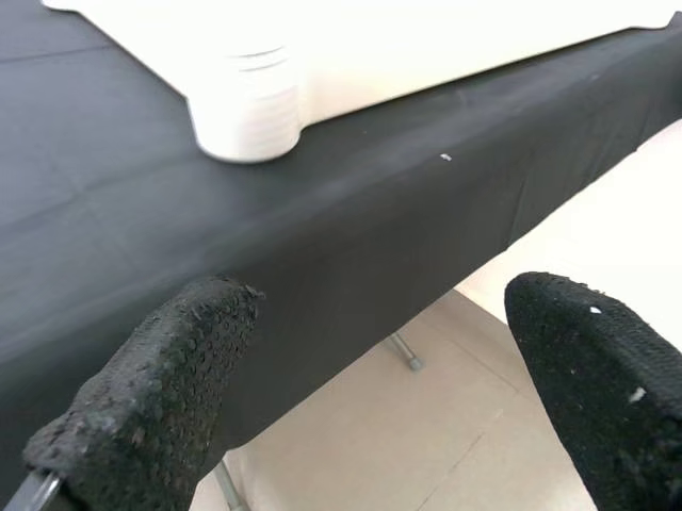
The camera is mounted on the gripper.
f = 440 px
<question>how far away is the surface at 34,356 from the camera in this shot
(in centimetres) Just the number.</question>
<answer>12.4</answer>
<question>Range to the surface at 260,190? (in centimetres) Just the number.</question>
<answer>18.4</answer>
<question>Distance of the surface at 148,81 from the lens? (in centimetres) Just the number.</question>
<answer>25.9</answer>
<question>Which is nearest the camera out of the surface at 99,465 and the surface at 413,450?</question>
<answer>surface at 99,465</answer>
